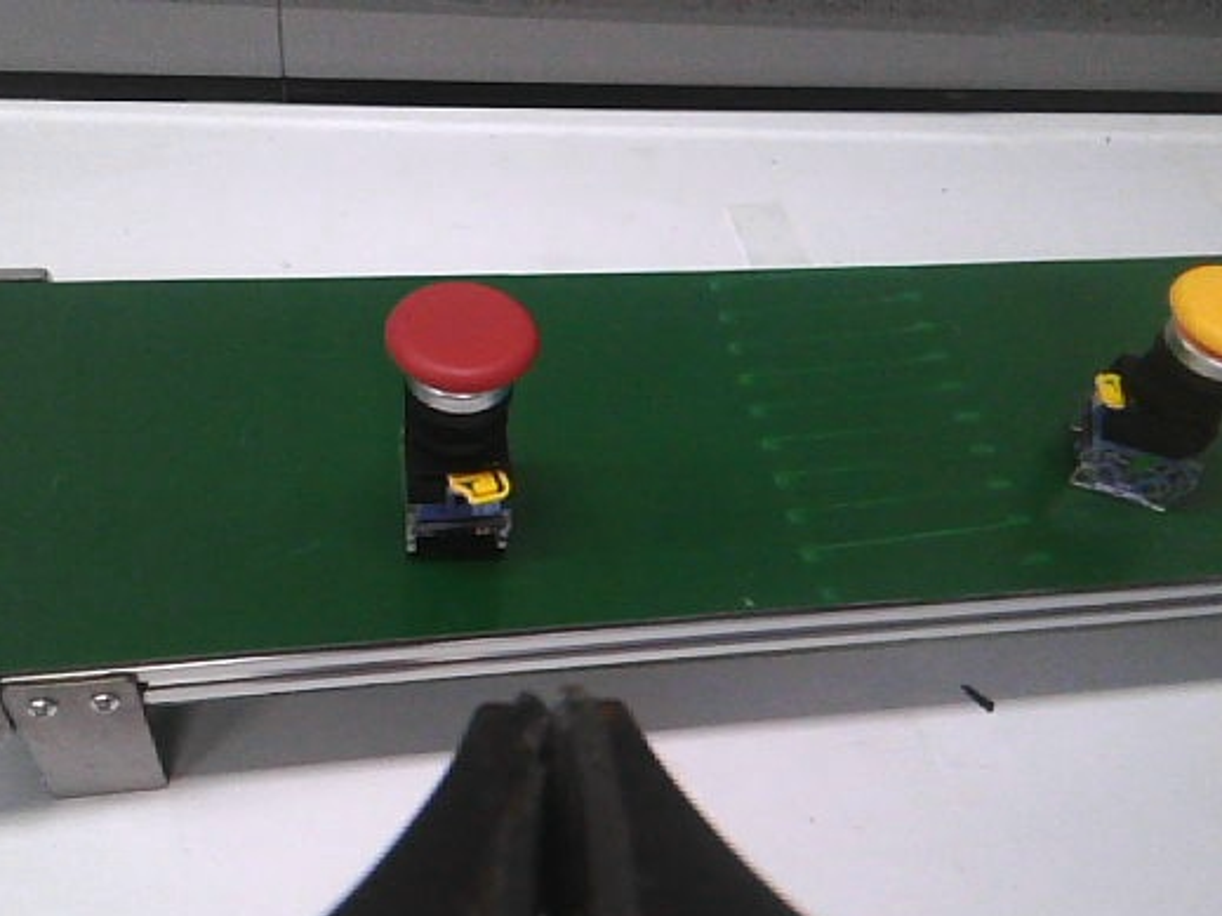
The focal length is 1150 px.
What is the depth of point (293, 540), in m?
0.34
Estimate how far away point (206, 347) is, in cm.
37.9
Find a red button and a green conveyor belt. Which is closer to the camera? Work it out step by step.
Red button: pixel (460, 335), depth ≈ 29.6 cm
Green conveyor belt: pixel (57, 476), depth ≈ 34.2 cm
Compare the depths: 29.6 < 34.2
Closer: red button
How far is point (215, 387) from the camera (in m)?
0.37
